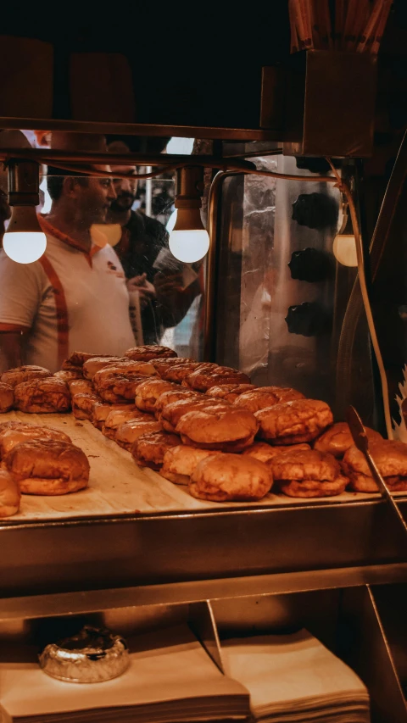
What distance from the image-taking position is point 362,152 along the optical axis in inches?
101

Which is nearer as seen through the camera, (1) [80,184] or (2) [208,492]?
(2) [208,492]

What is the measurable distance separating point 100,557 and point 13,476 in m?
0.42

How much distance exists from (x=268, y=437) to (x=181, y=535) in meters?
0.59

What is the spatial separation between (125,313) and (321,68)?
10.6 feet

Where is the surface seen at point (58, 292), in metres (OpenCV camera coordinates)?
(-0.98, -0.47, 5.32)

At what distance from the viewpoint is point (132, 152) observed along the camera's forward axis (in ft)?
10.2

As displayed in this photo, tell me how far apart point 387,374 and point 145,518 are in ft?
4.45

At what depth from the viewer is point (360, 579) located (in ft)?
7.57

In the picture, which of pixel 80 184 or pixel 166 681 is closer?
pixel 166 681

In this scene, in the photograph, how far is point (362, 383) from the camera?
4.08 metres

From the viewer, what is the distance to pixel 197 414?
101 inches

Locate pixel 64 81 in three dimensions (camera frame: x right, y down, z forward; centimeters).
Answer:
(-41, -83, 233)

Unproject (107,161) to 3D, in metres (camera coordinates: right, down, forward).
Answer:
(-0.39, -0.80, 3.15)

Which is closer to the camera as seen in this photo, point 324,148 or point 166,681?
point 166,681

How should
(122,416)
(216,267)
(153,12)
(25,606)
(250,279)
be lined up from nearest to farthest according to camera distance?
1. (25,606)
2. (153,12)
3. (122,416)
4. (216,267)
5. (250,279)

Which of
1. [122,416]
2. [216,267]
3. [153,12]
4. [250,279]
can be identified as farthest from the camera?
[250,279]

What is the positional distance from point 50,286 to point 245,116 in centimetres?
302

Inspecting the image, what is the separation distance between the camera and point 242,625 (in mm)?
2537

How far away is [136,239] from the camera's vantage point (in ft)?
18.0

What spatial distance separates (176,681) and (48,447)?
0.78 metres

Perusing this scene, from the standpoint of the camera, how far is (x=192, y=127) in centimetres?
243

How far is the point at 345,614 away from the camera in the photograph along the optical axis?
2586 mm
